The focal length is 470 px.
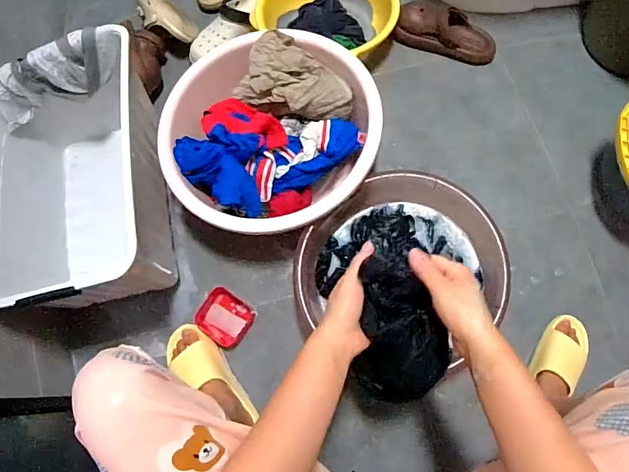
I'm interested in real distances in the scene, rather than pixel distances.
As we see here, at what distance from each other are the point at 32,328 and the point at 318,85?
66.7 cm

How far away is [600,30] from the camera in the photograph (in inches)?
32.38

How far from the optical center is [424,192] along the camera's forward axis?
77.4 centimetres

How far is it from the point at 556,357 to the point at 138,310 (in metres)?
0.751

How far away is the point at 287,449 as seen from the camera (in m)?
0.391

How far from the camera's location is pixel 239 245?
2.769ft

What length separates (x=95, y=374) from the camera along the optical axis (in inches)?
14.32

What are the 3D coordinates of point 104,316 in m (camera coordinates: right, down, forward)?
(-0.394, 0.153, 0.797)

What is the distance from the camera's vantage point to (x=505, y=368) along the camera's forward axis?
1.275 feet

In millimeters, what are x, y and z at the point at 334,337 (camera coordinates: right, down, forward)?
(20, 103, 466)

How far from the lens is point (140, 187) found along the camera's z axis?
2.785 feet

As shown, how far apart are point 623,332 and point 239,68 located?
888 millimetres

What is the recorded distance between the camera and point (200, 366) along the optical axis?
0.747m

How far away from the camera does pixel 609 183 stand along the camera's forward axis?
0.812 meters

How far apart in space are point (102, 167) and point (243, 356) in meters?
0.543

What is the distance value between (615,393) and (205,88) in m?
0.791

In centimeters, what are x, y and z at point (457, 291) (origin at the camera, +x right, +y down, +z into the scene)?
(13.8, 5.5, 43.8)
